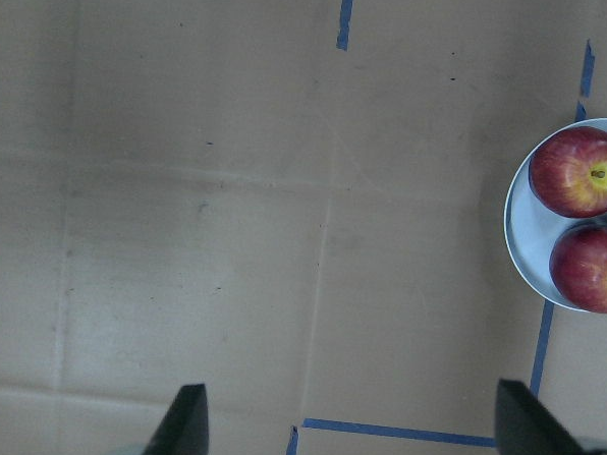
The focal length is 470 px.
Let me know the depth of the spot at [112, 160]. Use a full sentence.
The z-distance from the camera to the spot at [112, 160] is 0.458 meters.
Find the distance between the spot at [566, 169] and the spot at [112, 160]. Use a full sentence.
distance from the spot at [566, 169] to the spot at [112, 160] is roughly 0.407 meters
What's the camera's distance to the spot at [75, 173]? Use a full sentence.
The estimated depth of the spot at [75, 173] from the camera is 0.460 meters.
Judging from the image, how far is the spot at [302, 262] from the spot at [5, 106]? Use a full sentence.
The segment joining the spot at [302, 262] and the spot at [5, 106] has a length of 0.321 meters.
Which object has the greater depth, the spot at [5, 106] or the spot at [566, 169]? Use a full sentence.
As for the spot at [5, 106] and the spot at [566, 169], the farther away is the spot at [5, 106].
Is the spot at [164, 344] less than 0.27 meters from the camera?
No
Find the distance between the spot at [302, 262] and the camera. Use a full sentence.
The camera sees the spot at [302, 262] at a depth of 0.465 meters.
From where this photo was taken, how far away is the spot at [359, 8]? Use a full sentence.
The distance between the lens and the spot at [359, 8] is 0.441 meters.
